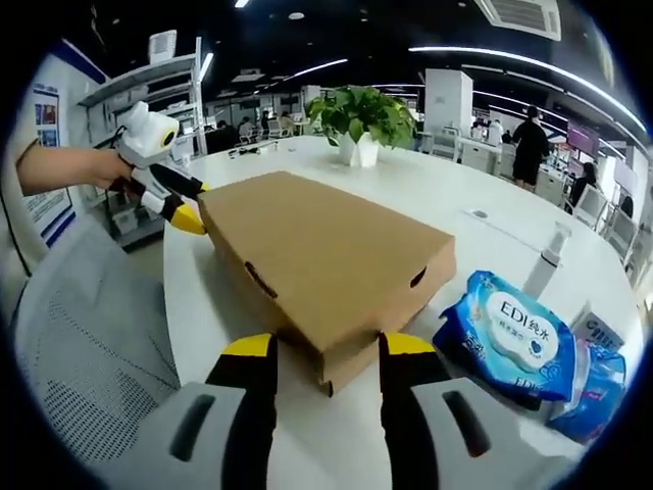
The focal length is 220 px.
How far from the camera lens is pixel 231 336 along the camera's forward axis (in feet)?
0.621

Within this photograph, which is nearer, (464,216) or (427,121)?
(464,216)

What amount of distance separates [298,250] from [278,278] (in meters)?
0.027

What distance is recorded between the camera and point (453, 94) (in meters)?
3.547

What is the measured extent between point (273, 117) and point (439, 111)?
445.2cm

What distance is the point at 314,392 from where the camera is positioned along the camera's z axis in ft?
0.475

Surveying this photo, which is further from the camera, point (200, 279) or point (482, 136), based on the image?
point (482, 136)

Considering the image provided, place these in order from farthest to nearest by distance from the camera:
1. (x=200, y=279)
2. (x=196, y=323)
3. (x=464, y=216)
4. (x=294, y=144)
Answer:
(x=294, y=144) > (x=464, y=216) > (x=200, y=279) > (x=196, y=323)

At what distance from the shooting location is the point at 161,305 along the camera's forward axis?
0.745 ft

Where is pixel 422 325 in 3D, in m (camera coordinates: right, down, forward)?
(0.099, 0.087, 0.195)

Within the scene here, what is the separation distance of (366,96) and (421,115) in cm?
544.0

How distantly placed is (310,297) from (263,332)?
0.397 ft

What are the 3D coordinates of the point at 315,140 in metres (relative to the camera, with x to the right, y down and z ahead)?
(-0.080, -0.710, 1.393)

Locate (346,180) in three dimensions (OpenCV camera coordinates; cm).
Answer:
(5.4, -17.2, 58.6)

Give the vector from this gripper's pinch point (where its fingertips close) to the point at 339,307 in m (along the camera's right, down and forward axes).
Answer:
(-0.005, -0.023, -0.027)

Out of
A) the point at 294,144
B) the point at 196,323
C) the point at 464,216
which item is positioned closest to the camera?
the point at 196,323

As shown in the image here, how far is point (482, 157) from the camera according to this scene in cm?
218.2

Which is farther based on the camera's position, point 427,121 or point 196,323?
point 427,121

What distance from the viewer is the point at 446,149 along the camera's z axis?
2578 mm

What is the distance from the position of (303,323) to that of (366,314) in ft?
0.099

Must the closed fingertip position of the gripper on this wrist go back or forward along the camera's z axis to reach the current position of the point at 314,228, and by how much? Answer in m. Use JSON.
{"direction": "forward", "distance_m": 0.033}

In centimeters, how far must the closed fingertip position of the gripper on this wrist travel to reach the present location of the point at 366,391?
7.3

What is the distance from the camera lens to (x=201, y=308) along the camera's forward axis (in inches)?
8.53

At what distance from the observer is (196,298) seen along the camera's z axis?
0.229 meters

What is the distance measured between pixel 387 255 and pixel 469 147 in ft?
10.336

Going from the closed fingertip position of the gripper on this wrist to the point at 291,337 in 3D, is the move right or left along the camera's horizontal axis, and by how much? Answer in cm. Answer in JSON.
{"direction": "left", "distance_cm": 3.0}

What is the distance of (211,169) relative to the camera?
854 mm
